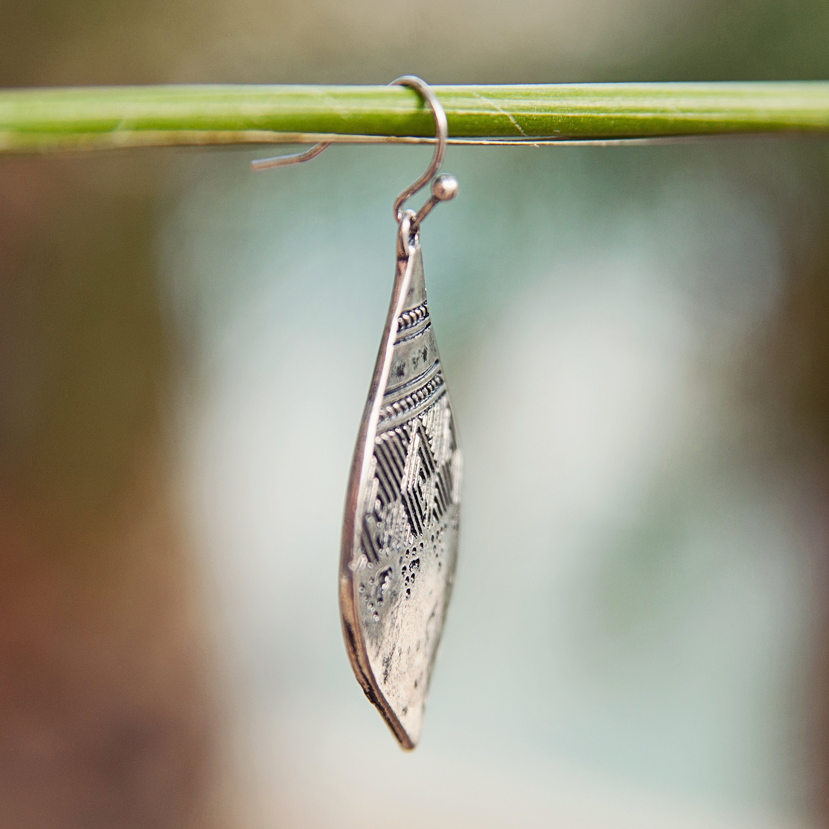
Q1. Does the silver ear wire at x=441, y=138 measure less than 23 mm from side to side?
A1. yes

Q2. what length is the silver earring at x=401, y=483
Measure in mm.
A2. ~59 mm

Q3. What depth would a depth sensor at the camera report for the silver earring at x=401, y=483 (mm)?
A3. ~107 mm

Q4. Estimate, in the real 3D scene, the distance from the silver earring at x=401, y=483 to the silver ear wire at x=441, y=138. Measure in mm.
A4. ~30 mm

